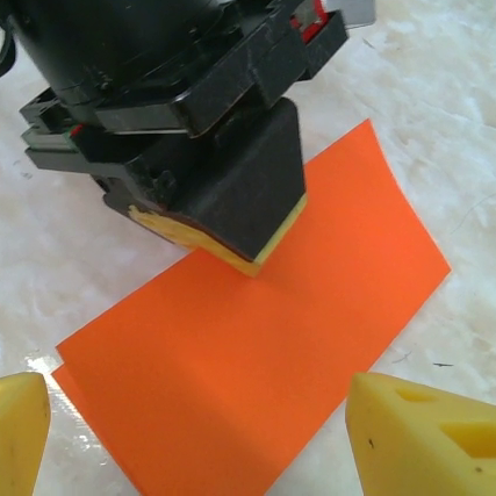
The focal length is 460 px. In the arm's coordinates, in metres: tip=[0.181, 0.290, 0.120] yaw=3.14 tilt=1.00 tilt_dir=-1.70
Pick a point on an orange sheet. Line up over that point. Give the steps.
Orange sheet: pixel (213, 373)
Going straight down, the gripper lands at: (148, 443)
Offset right in the picture ≈ 0.027 m
Offset up in the picture ≈ 0.028 m
Picture right, in the arm's axes = (cos(yaw), sin(yaw)) = (cos(3.14), sin(3.14)) = (-1.000, 0.002)
Picture up, in the arm's axes = (-sin(yaw), cos(yaw)) = (-0.002, -1.000)
Move = offset right × picture right + offset up × picture up = 0.027 × (-1.000, 0.002) + 0.028 × (-0.002, -1.000) = (-0.027, -0.028) m
Target = tip + move = (0.181, 0.290) + (-0.027, -0.028) = (0.154, 0.262) m
Length of the move = √((-0.027)² + (-0.028)²) = 0.039 m
Lined up before moving (within 0.02 m)? 0.039 ≥ 0.02, so no
